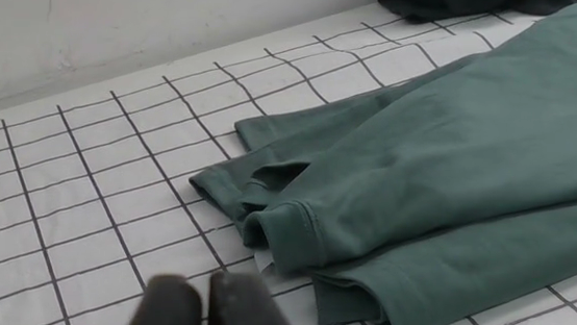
If you measured from the camera, would point x=344, y=293 or point x=275, y=148 be closer? Format: JSON
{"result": "point x=344, y=293"}
Hey, which is nearer the camera, the ribbed cuff at x=290, y=231 or point x=231, y=241? Format: JSON
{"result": "ribbed cuff at x=290, y=231"}
which is nearer, point x=407, y=101 or point x=440, y=239
Format: JSON
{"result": "point x=440, y=239"}
How far would I have to move to get from the ribbed cuff at x=290, y=231 to point x=173, y=258 in a straight line, in centimetres? Format: JSON
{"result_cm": 9.9}
